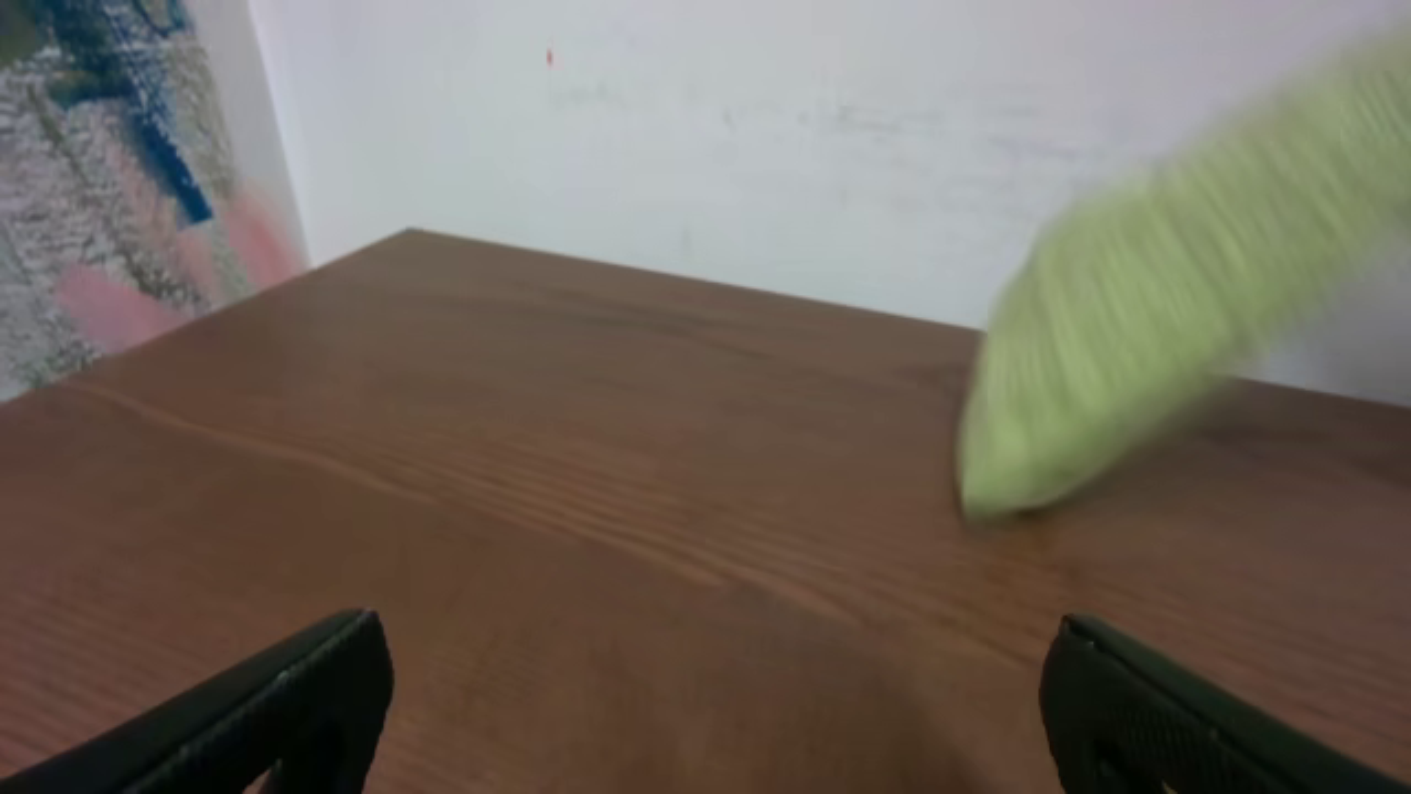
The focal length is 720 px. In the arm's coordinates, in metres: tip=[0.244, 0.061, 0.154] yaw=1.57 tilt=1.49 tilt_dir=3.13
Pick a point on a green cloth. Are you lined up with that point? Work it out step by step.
Green cloth: pixel (1187, 261)
Spot straight below the gripper: below the image
Gap right in the image ≈ 0.213 m
Gap up in the image ≈ 0.236 m
Image right, in the arm's axes = (cos(yaw), sin(yaw)) = (cos(1.57), sin(1.57)) = (0.001, 1.000)
Image up, in the arm's axes = (-sin(yaw), cos(yaw)) = (-1.000, 0.001)
Move = gap right · image right + gap up · image up = 0.213 · (0.001, 1.000) + 0.236 · (-1.000, 0.001) = (-0.236, 0.213) m
Target = tip + move = (0.244, 0.061) + (-0.236, 0.213) = (0.008, 0.274) m
Length of the move = √((-0.236)² + 0.213²) = 0.318 m
Lined up (within 0.02 m)? 0.318 ≥ 0.02, so no
